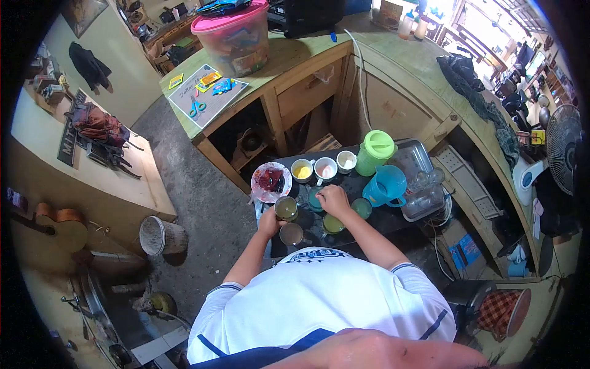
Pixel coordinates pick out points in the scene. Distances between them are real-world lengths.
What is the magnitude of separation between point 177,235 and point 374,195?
5.005 feet

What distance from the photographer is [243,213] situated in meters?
1.514

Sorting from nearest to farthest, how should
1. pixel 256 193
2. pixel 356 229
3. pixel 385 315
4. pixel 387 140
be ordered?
pixel 385 315 < pixel 356 229 < pixel 387 140 < pixel 256 193

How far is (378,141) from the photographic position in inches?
23.11

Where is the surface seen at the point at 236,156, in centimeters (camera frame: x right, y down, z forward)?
(-28.7, -10.6, 84.2)

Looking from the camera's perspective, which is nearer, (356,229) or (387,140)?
(356,229)

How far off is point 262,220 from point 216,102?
42.6 centimetres

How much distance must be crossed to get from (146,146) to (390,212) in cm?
263.3

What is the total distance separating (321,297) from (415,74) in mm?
815

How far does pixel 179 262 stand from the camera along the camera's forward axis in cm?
144.0

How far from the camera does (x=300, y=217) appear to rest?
739 mm

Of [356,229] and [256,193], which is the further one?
[256,193]

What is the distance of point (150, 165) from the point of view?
63.78 inches

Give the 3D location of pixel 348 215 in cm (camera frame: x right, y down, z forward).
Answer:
(14.0, 10.2, 51.7)

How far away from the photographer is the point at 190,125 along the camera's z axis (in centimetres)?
52.4

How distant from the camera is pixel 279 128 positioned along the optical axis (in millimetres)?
848

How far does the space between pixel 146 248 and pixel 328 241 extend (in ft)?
5.004

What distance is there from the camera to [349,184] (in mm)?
770

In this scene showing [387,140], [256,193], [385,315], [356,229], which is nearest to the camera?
[385,315]

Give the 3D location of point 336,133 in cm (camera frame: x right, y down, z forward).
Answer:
(26.7, -33.4, 131.8)

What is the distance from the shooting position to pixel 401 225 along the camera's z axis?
2.278 ft

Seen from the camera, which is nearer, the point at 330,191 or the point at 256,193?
the point at 330,191

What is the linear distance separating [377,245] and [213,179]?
1571 mm
